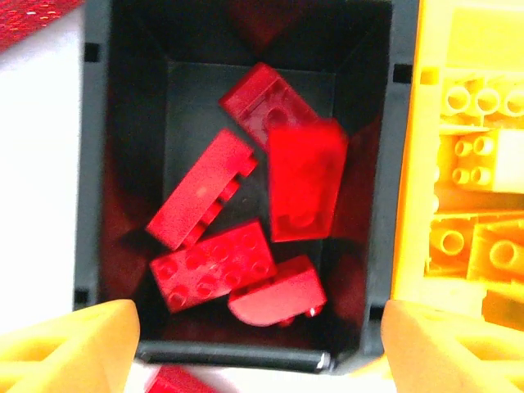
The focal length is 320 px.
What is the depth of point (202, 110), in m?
0.190
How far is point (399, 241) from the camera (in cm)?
11.8
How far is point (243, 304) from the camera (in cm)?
16.5
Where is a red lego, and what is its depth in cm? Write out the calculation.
Pixel: (208, 186)
Edge pixels: (164, 242), (242, 143)
Size in pixels = √((242 − 164)² + (242 − 143)²) = 126 px
Physical size ≈ 6.3 cm
Depth = focal length × physical size ÷ size in pixels = 320 × 6.3 ÷ 126 = 16.0 cm
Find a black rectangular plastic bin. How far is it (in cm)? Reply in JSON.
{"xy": [162, 59], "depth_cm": 17.5}
